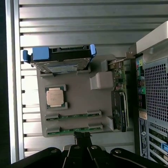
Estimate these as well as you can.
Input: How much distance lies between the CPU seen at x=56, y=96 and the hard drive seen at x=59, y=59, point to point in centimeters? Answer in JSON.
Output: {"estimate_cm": 15.1}
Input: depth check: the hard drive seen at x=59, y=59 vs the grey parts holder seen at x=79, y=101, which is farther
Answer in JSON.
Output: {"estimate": "grey parts holder"}
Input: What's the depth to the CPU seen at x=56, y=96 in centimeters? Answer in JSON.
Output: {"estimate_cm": 35.3}
